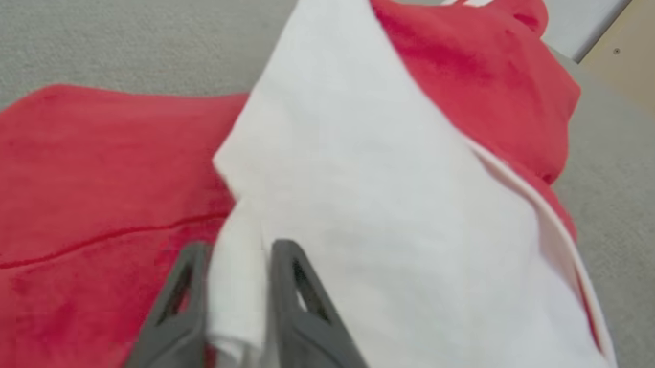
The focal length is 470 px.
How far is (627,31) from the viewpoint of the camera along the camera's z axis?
121.5 centimetres

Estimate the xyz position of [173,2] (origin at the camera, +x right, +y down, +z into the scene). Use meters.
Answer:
(-0.100, -0.120, 0.300)

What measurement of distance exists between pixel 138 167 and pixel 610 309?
226mm

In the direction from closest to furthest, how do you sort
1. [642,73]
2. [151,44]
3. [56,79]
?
[56,79] → [151,44] → [642,73]

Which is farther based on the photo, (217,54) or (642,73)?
(642,73)

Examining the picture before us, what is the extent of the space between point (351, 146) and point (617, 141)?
368mm

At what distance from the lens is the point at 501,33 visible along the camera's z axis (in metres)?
0.200

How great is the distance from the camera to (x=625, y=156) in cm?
40.4

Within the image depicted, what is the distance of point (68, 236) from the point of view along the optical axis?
11.7 centimetres

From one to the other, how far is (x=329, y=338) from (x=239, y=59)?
0.214m

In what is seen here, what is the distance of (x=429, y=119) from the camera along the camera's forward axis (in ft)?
0.431

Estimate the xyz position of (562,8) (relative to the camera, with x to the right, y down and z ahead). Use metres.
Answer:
(0.485, -0.368, 1.111)

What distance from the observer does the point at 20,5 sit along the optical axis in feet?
0.744

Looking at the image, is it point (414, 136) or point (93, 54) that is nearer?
point (414, 136)

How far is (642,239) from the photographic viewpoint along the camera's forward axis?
1.020 feet

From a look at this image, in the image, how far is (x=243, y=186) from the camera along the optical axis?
11.7 cm

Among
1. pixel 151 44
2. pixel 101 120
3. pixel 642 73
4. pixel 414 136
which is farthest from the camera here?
pixel 642 73

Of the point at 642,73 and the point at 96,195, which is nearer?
the point at 96,195

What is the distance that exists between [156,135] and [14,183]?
0.050 meters

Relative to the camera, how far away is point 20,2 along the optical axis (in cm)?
23.1

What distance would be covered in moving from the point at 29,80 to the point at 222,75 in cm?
9.5

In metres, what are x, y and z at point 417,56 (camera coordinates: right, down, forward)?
(0.031, -0.045, 0.178)
